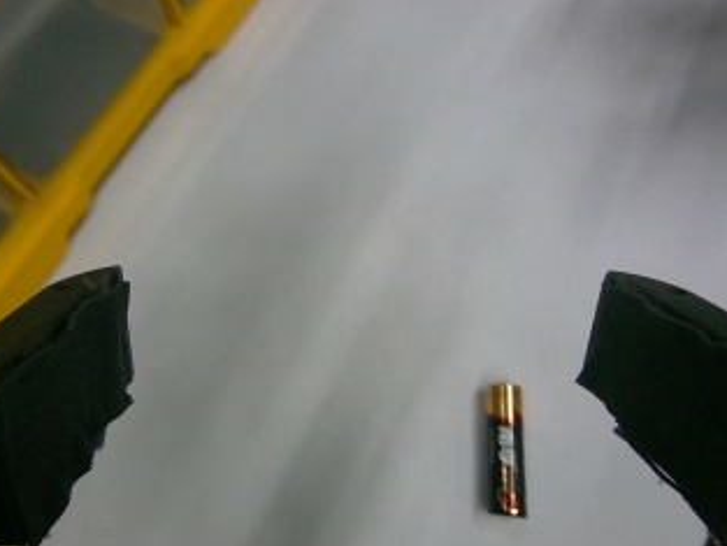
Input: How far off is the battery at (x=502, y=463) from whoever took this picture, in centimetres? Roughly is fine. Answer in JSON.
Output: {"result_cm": 20}
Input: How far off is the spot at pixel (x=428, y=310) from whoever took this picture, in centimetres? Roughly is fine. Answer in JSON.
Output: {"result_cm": 23}
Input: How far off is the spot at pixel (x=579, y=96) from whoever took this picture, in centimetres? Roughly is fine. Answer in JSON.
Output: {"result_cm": 28}
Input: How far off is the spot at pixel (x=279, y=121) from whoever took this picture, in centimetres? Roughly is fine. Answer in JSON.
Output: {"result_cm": 27}
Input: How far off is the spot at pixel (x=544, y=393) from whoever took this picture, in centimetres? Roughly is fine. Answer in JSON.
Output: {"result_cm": 22}
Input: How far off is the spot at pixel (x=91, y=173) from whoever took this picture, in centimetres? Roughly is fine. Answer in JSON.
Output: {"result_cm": 23}
